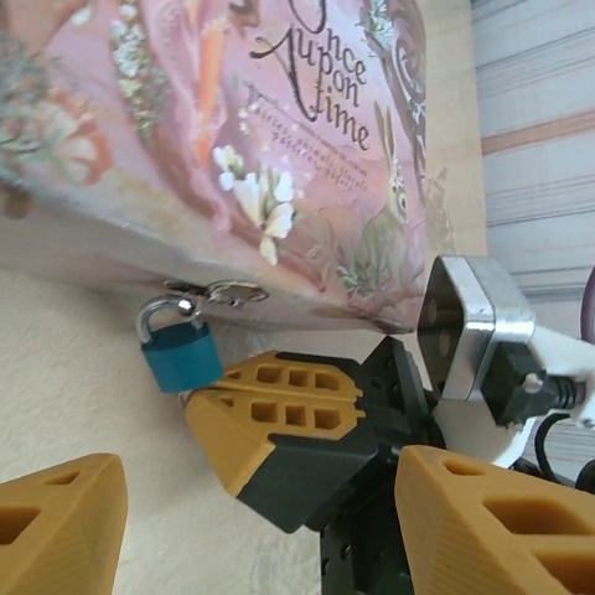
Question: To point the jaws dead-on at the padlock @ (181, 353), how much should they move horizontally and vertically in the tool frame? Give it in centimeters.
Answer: left 2.6 cm, down 2.1 cm

